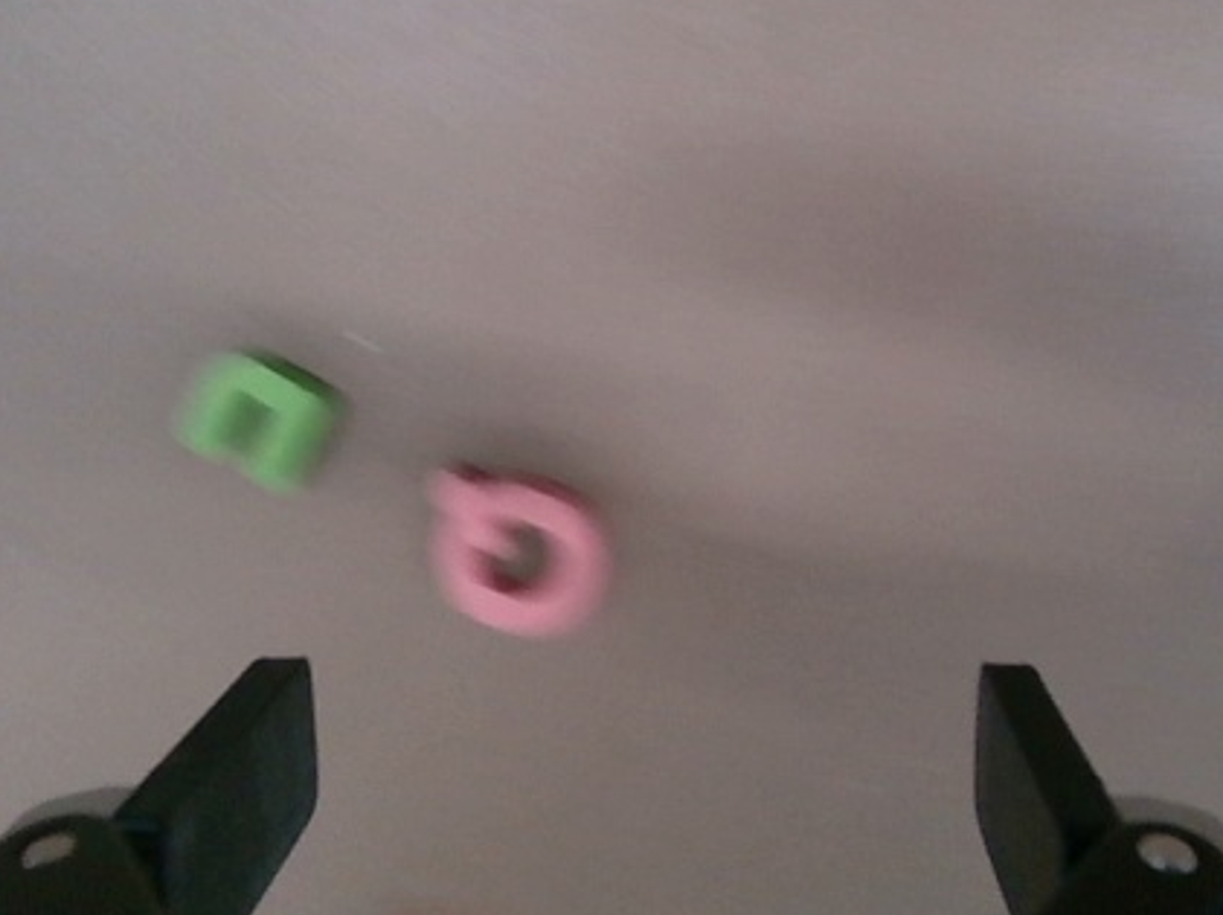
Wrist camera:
Query: In terms of the image's left and right, which way does the pink letter at <524, 556> go to reach the loose green letter at <262, 419>?
(A) right (B) left
Result: (B)
Query: Is the loose green letter at <262, 419> narrow enough for the fingers, given they open to 14 millimetres?
(A) No (B) Yes
Result: (A)
